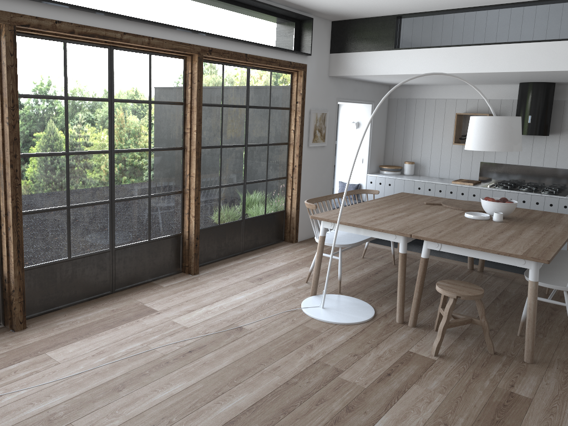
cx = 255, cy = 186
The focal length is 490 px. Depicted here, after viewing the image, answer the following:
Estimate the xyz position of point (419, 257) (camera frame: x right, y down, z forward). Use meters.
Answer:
(1.97, 0.84, 5.87)

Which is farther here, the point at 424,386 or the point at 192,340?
the point at 192,340

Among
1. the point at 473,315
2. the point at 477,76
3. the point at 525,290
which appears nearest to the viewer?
the point at 473,315

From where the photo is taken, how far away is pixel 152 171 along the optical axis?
4557 mm

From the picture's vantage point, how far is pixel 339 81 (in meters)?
6.69

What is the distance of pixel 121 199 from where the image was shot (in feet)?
14.2

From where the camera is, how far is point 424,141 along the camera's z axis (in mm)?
7635

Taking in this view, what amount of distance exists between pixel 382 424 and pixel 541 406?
1012mm

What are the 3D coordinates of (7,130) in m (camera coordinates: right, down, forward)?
(-1.71, -0.39, 3.37)

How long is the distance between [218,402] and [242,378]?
0.30m

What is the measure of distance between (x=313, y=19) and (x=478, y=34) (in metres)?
1.90

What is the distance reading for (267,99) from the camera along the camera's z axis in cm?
575

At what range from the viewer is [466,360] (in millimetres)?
3384

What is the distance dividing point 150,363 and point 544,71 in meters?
4.63

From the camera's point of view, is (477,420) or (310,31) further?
(310,31)

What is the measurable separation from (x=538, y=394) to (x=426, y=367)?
2.14 ft

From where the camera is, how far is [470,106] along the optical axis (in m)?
7.15

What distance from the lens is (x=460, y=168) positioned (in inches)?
288

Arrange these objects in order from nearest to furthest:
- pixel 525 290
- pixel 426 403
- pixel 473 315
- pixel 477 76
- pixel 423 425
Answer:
pixel 423 425 < pixel 426 403 < pixel 473 315 < pixel 525 290 < pixel 477 76

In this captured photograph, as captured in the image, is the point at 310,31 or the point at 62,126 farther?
the point at 310,31

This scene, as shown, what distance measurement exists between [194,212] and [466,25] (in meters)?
3.59

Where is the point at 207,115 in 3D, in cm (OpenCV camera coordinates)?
(-49, -73, 503)

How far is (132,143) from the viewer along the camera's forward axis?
435cm
